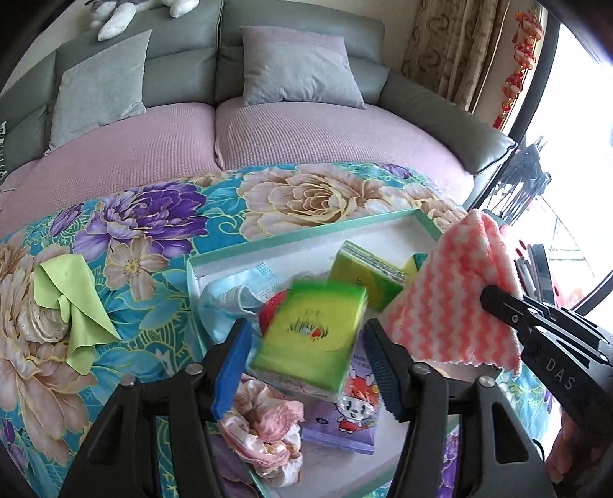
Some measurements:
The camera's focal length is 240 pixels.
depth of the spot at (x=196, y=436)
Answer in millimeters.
About 45 millimeters.
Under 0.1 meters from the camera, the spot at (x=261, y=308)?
No.
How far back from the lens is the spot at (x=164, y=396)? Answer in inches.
About 2.5 inches.
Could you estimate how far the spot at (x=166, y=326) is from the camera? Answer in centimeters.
About 17.8 centimeters.
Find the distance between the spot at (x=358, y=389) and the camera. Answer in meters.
About 0.155 meters.
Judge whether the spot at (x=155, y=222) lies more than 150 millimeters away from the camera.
Yes.
